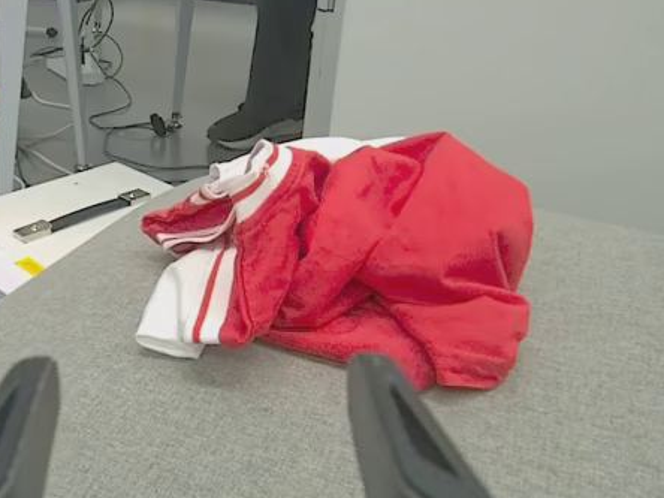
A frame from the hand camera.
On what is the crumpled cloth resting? The crumpled cloth is resting on a grey fabric-covered surface.
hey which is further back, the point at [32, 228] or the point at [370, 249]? The point at [32, 228].
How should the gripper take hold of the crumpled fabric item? Gently pinch a raised fold.
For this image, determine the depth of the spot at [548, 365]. Around 33.5 cm.
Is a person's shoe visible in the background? Yes, it is.
